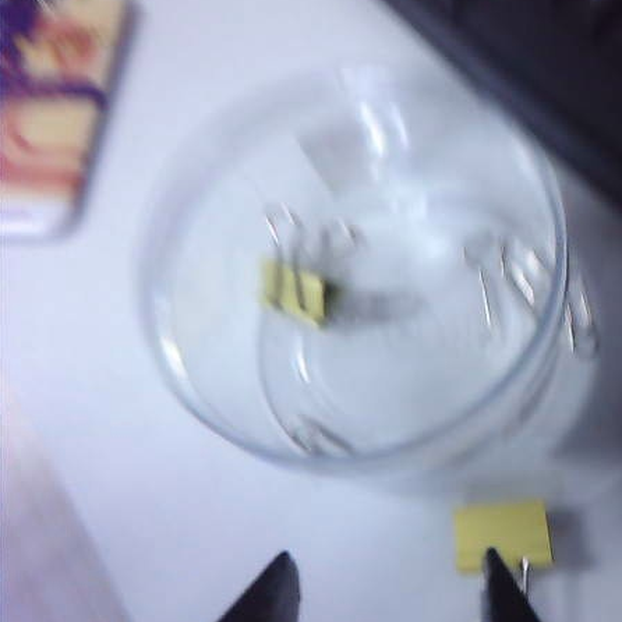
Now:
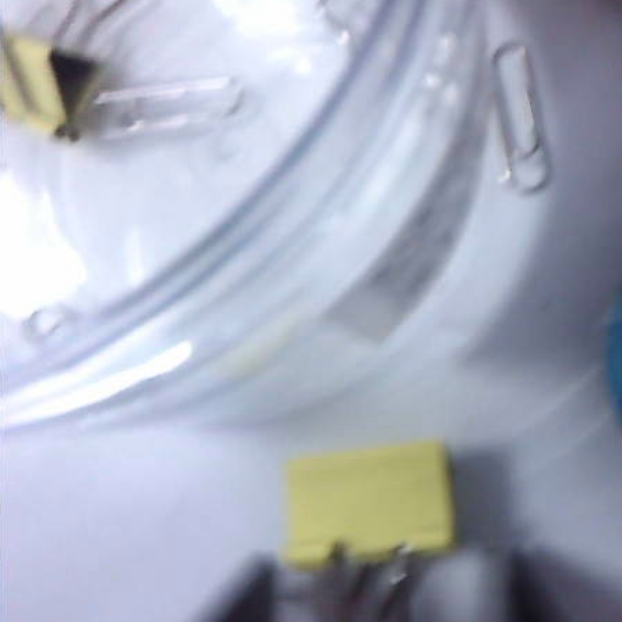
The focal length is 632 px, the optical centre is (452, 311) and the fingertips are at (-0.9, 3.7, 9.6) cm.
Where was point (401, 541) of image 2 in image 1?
[523, 558]
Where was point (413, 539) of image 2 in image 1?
[530, 557]
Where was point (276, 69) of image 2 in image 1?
[437, 287]
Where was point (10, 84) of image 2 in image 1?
[293, 296]
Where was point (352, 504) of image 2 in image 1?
[493, 537]
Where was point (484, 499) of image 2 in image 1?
[568, 540]
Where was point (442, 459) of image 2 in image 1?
[543, 513]
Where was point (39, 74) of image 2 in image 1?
[314, 294]
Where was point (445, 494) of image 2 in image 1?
[546, 532]
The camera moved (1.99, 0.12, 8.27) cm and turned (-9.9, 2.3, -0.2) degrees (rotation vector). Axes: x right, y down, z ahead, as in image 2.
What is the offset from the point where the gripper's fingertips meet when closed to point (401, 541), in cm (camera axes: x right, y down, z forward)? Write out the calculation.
In image 1: (523, 558)
Lens distortion: small
Corrected for the turn = (523, 558) rotated by (9.9, -2.3, 0.2) degrees = (494, 439)
Parallax in y = 439 − 541 = -102 px
Pixels from centre = 439 − 311 = 128 px
Depth = (focal length × move down − pixels from centre × move ahead) ÷ parallax = (632 × 0.12 − 128 × 8.27) ÷ (-102) = (75.84 − 1058.56) ÷ (-102) = -982.72 ÷ (-102) = 9.6 cm
Right of the camera = (x − centre x) × depth ÷ focal length = (401 − 452) × 9.6 ÷ 632 = -0.8 cm
Down from the camera = (y − centre y) × depth ÷ focal length = (541 − 311) × 9.6 ÷ 632 = 3.5 cm
Offset = (right, down, depth) − fingertips = (-0.8, 3.5, 9.6) − (-0.9, 3.7, 9.6) = (0.1, -0.2, 0.0) cm
Is that point where the fingertips would close? yes
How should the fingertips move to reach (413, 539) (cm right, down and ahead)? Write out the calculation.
In image 1: (530, 557)
Lens distortion: small
Corrected for the turn = (530, 557) rotated by (9.9, -2.3, 0.2) degrees = (500, 438)
Parallax in y = 438 − 539 = -101 px
Pixels from centre = 438 − 311 = 127 px
Depth = (focal length × move down − pixels from centre × move ahead) ÷ parallax = (632 × 0.12 − 127 × 8.27) ÷ (-101) = (75.84 − 1050.29) ÷ (-101) = -974.45 ÷ (-101) = 9.6 cm
Right of the camera = (x − centre x) × depth ÷ focal length = (413 − 452) × 9.6 ÷ 632 = -0.6 cm
Down from the camera = (y − centre y) × depth ÷ focal length = (539 − 311) × 9.6 ÷ 632 = 3.5 cm
Offset = (right, down, depth) − fingertips = (-0.6, 3.5, 9.6) − (-0.9, 3.7, 9.6) = (0.3, -0.2, 0.0) cm
Is that point where the fingertips would close? yes
